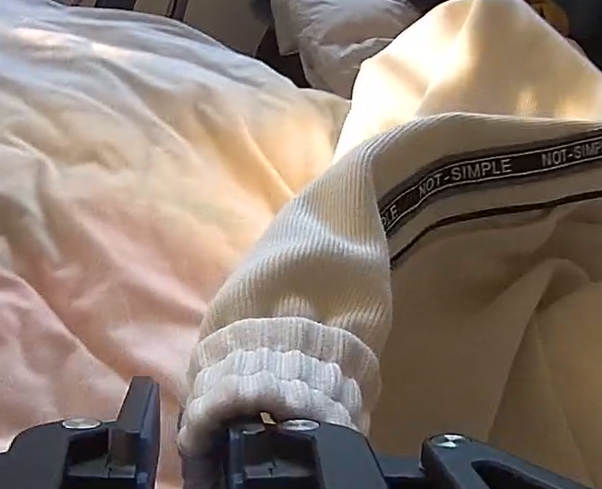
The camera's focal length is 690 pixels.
If I'm looking through this camera, how far away is the spot at column 18, row 154? Roughly is fine. Answer in a sentence.
=> In camera coordinates, the spot at column 18, row 154 has a depth of 35 centimetres.
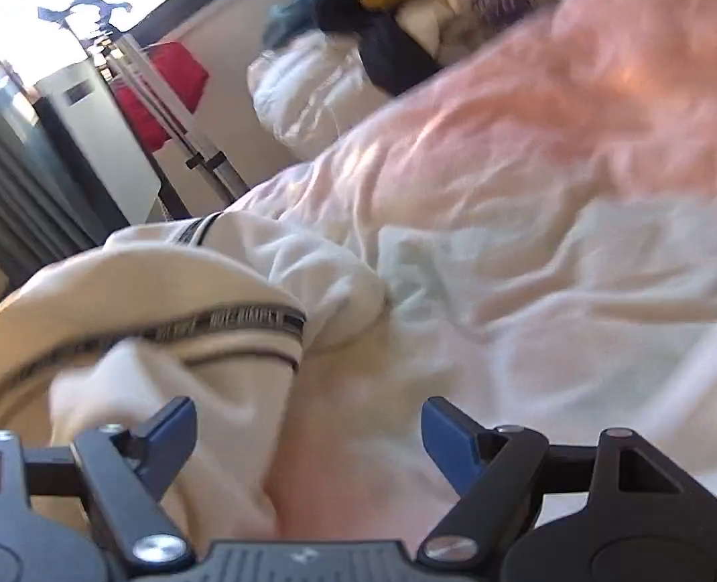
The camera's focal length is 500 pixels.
If I'm looking through this camera, how far away is the spot at column 586, row 297? Roughly is fine. Answer in a sentence.
=> In camera coordinates, the spot at column 586, row 297 has a depth of 22 centimetres.
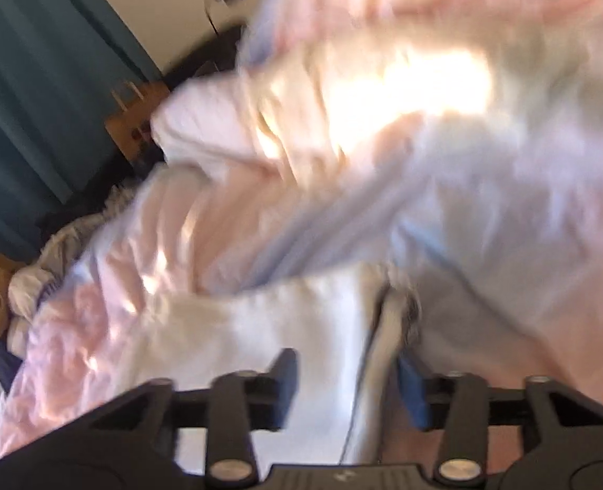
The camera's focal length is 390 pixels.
If I'm looking through this camera, how far away is the spot at column 188, row 72? Roughly is fine. Answer in a sentence.
=> In camera coordinates, the spot at column 188, row 72 has a depth of 146 centimetres.
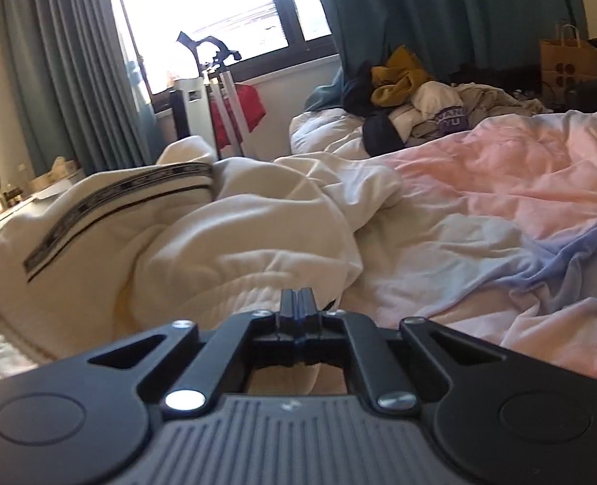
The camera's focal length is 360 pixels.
If I'm looking through this camera, how far away is the spot at column 480, row 174? Roughly is fine. Answer in a sentence.
=> In camera coordinates, the spot at column 480, row 174 has a depth of 50 centimetres.
